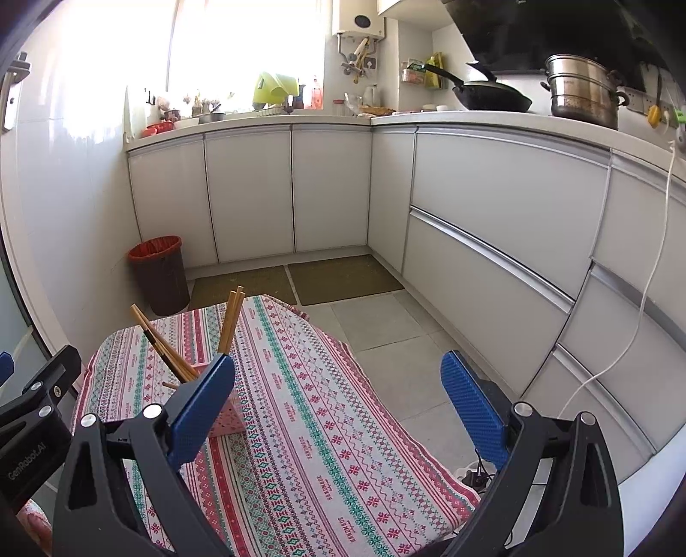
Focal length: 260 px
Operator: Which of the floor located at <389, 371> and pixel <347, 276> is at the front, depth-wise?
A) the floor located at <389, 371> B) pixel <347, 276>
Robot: A) the floor located at <389, 371>
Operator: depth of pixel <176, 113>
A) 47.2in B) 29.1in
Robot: A) 47.2in
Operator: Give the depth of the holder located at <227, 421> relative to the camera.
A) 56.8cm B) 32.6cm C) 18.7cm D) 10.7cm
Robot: B) 32.6cm
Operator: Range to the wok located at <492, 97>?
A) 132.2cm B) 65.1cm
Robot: B) 65.1cm
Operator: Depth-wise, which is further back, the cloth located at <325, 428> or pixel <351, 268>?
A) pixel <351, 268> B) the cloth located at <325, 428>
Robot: A) pixel <351, 268>
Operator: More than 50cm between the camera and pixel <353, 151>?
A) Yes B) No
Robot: A) Yes
